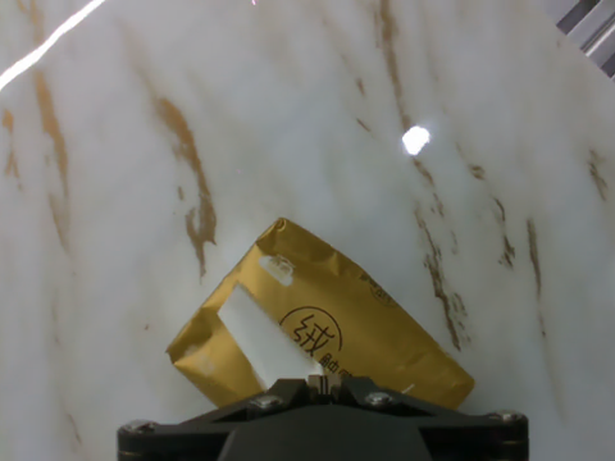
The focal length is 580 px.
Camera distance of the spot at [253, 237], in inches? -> Estimated at 12.9 inches.
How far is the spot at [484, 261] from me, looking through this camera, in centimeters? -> The spot at [484, 261] sits about 32.9 centimeters away.
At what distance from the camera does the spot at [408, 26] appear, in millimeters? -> 344 millimeters.
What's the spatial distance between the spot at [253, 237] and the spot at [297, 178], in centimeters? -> I get 4.2 centimeters.
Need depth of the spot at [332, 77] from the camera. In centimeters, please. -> 33.9 centimeters from the camera.
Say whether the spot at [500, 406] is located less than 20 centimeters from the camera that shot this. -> no
